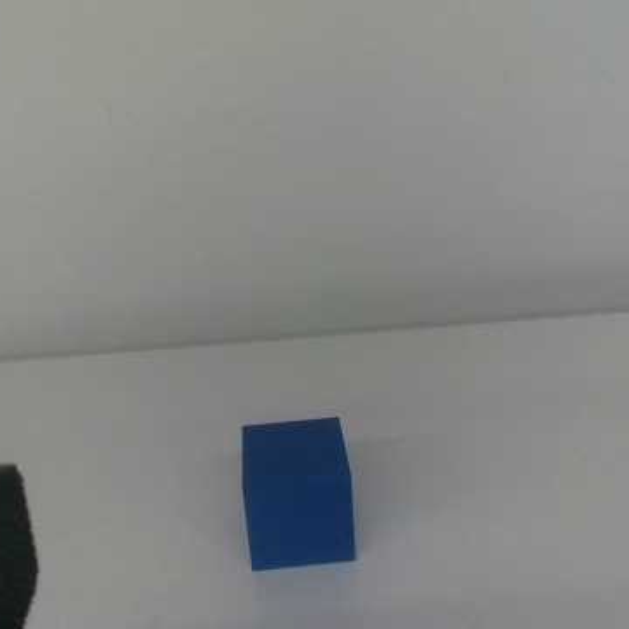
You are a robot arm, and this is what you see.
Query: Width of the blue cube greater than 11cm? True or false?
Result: False
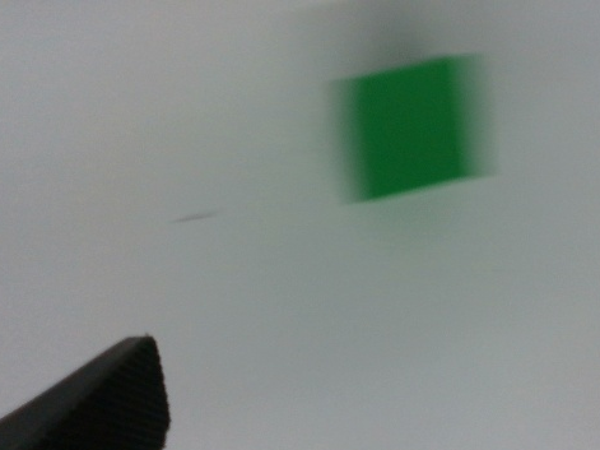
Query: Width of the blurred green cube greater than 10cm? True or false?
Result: False
